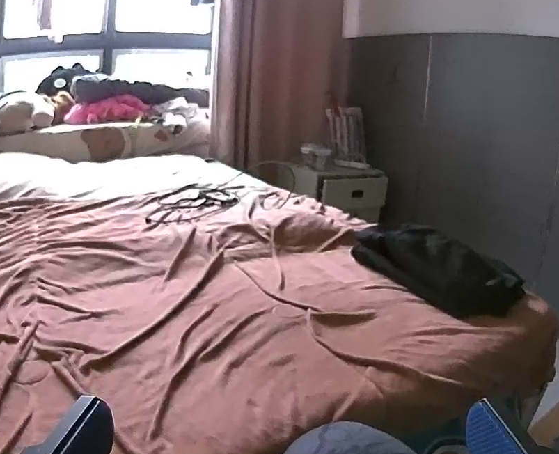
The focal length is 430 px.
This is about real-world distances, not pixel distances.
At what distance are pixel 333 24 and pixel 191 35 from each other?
97.3 cm

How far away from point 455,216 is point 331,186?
1.850 feet

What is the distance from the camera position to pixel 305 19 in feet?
6.462

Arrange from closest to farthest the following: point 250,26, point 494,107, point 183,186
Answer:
point 183,186
point 494,107
point 250,26

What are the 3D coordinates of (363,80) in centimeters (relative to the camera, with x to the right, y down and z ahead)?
(43.4, -77.2, 212.6)

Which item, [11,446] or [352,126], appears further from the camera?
[352,126]

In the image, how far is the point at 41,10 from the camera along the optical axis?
6.013 ft

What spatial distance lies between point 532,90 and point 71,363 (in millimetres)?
1657

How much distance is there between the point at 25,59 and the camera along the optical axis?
2.014m

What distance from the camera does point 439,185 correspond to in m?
1.802

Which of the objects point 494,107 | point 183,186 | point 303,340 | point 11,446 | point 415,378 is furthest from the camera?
point 494,107

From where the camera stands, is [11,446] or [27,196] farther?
[27,196]

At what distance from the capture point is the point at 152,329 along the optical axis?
0.552 m

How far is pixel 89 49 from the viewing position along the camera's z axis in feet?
7.218

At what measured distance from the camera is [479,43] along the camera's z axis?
5.005 feet

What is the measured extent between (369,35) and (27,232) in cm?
187.1

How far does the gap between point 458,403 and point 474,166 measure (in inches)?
53.99

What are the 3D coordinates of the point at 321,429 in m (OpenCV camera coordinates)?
(0.038, 0.179, 0.351)

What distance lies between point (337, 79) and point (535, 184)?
1.203 m

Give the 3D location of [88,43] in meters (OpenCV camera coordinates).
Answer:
(-1.114, -1.101, 2.179)

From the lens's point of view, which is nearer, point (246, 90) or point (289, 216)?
point (289, 216)

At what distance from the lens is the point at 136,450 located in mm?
330

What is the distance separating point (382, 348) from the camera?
53.8 cm
